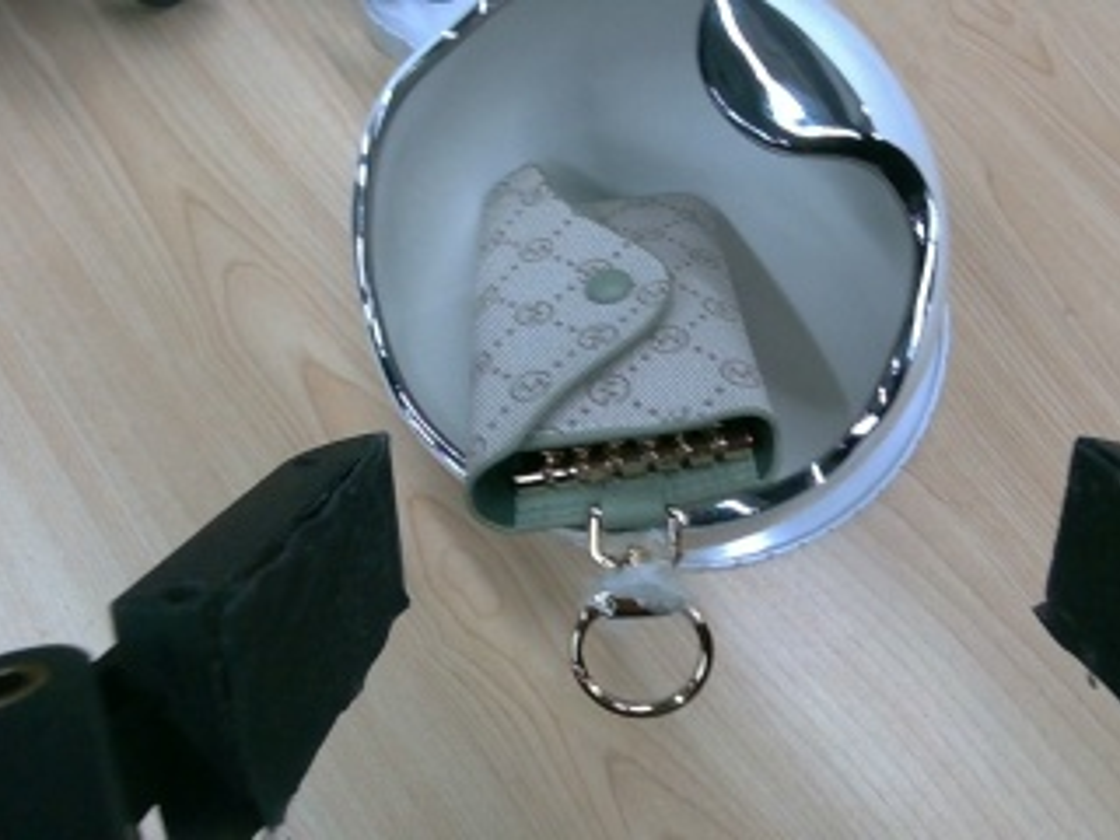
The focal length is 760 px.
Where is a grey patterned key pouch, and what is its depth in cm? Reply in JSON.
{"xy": [617, 421], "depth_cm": 14.9}
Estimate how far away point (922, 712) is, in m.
0.231
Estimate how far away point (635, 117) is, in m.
0.218
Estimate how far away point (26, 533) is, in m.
0.225
